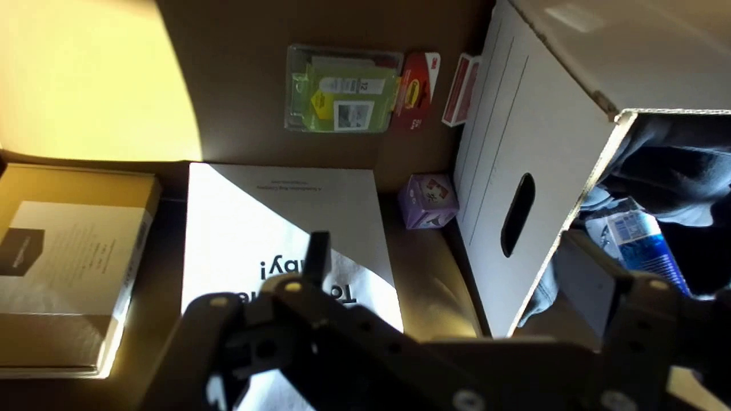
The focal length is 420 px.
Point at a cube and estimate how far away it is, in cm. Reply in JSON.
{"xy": [429, 201], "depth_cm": 55.6}
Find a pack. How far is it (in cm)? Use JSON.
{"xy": [345, 95], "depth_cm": 45.8}
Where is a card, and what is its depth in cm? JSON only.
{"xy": [416, 95], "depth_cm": 48.6}
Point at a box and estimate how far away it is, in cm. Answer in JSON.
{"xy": [497, 142], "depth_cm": 42.1}
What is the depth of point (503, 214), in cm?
42.0
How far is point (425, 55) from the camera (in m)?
0.456
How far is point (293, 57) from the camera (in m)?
0.427
